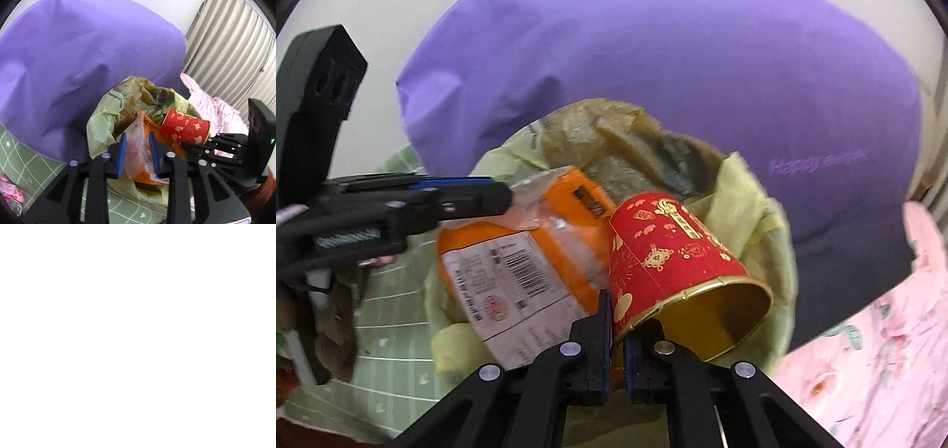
the point at x=204, y=169 or the yellow plastic trash bag near x=100, y=124 farther away:
yellow plastic trash bag near x=100, y=124
estimated 3D distance, the point at x=83, y=84 to the point at x=204, y=169 (cm):
17.4
the point at x=83, y=84 depth from viewpoint (cm):
13.9
the point at x=221, y=159 camera range (cm):
9.1
